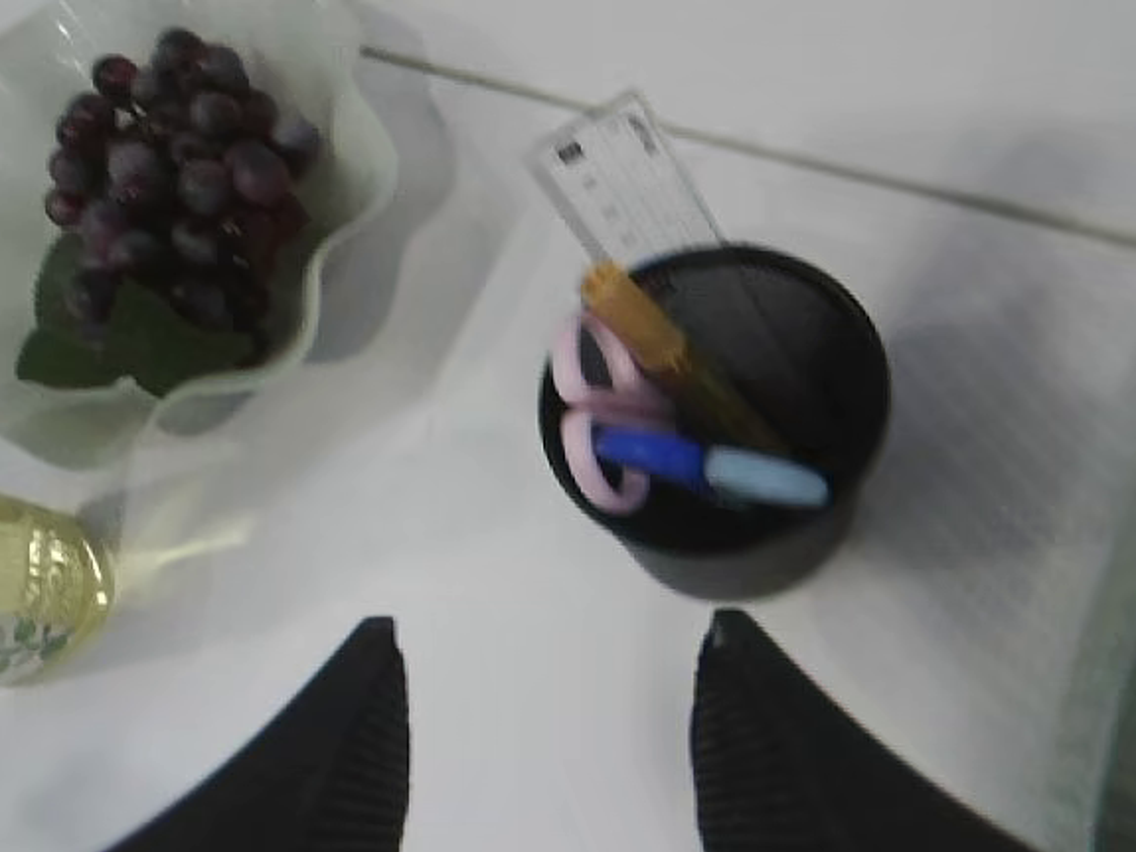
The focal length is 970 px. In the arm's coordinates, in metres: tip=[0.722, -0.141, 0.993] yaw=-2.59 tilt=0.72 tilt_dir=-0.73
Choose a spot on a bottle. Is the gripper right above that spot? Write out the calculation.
Bottle: pixel (16, 592)
Where the gripper would land: (686, 668)
Offset right in the image ≈ -0.220 m
Offset up in the image ≈ 0.030 m
Image right, in the arm's axes = (cos(yaw), sin(yaw)) = (cos(-2.59), sin(-2.59)) = (-0.852, -0.524)
Image up, in the arm's axes = (-sin(yaw), cos(yaw)) = (0.524, -0.852)
Move = offset right · image right + offset up · image up = -0.220 · (-0.852, -0.524) + 0.030 · (0.524, -0.852) = (0.203, 0.090) m
New position = tip + move = (0.722, -0.141) + (0.203, 0.090) = (0.925, -0.051) m
Length of the move = √(0.203² + 0.090²) = 0.222 m
Lined up (within 0.02 m)? 0.222 ≥ 0.02, so no
